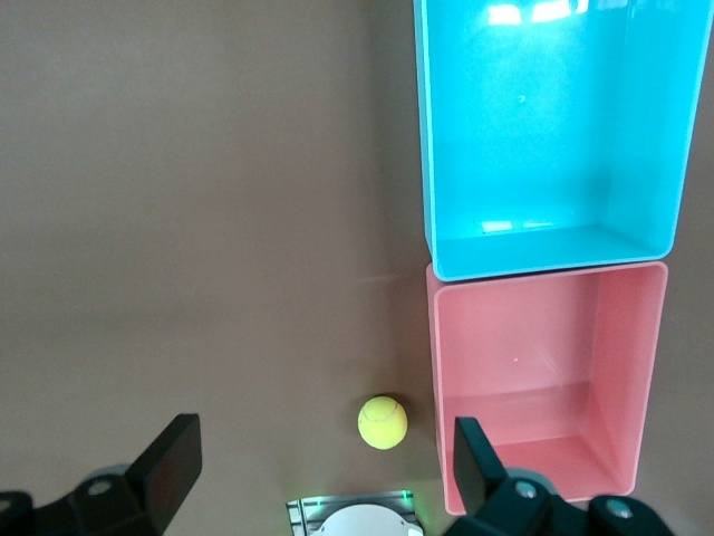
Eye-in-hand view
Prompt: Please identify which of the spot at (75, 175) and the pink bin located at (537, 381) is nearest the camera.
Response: spot at (75, 175)

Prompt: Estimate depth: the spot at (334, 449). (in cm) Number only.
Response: 62.2

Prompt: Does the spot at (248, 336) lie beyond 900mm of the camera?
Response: no

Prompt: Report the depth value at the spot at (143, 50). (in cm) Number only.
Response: 43.7

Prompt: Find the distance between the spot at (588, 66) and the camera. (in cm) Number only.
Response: 45.2

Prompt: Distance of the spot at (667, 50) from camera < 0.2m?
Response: no

